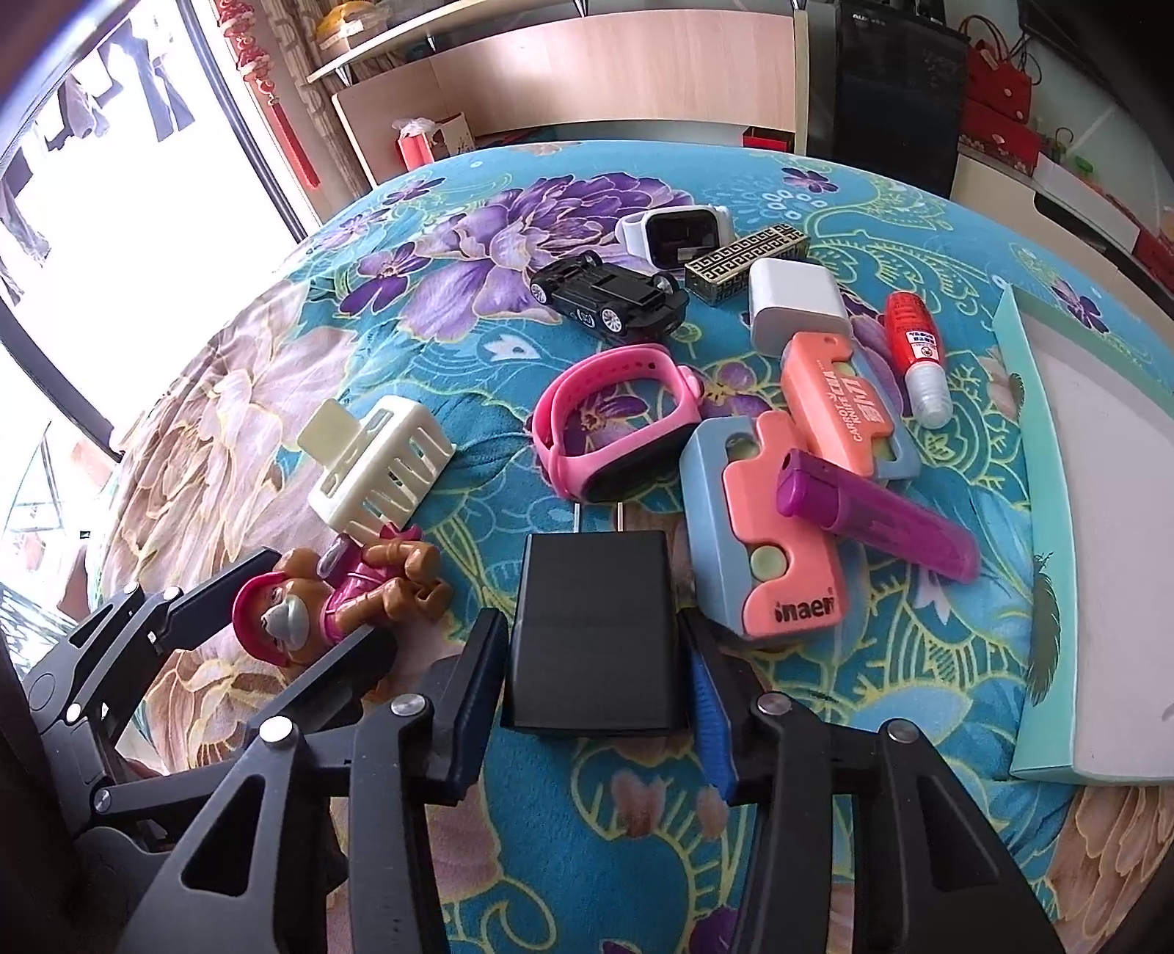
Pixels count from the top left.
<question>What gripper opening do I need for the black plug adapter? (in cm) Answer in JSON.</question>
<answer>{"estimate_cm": 3.8}</answer>
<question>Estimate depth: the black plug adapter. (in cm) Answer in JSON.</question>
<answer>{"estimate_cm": 9.8}</answer>
